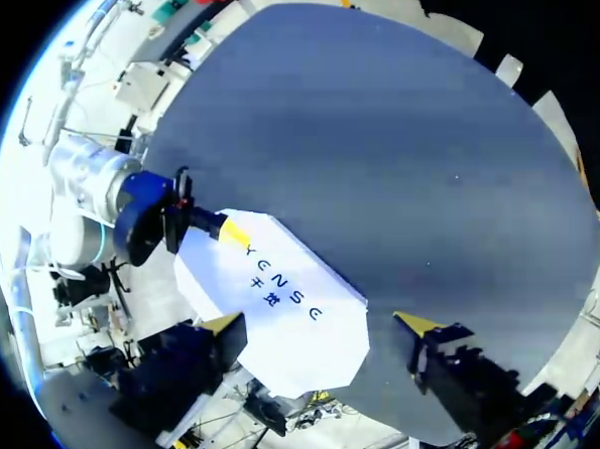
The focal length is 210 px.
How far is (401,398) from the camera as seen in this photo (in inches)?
9.94

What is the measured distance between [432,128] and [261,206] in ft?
1.005

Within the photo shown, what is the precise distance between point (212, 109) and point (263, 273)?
0.403 m

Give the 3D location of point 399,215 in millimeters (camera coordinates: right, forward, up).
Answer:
(140, 274, 13)

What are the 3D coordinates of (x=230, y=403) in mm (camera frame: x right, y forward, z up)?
(-500, 977, -1179)

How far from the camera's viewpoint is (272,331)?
0.183 metres

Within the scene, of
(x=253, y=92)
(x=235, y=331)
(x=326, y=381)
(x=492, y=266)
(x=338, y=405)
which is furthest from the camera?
(x=338, y=405)

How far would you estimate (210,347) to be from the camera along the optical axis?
2.57 inches

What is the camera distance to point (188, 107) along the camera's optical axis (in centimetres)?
44.4

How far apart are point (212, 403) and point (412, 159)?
3.977 ft

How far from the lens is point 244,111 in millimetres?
373

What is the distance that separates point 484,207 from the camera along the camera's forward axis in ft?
0.739

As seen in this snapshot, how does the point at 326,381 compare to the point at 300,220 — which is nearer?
the point at 326,381

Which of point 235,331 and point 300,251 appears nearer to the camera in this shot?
point 235,331

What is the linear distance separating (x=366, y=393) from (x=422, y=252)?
0.895 ft

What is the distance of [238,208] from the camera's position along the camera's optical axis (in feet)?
1.203

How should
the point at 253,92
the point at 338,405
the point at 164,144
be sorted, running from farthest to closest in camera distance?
1. the point at 338,405
2. the point at 164,144
3. the point at 253,92

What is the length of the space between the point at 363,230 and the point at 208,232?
0.209 m

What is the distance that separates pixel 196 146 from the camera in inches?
16.44

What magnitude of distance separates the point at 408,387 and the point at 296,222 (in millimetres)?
353

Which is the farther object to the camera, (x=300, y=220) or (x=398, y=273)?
(x=300, y=220)

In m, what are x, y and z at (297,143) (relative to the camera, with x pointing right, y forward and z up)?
(-0.005, 0.330, 0.134)

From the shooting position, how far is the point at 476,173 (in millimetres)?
230
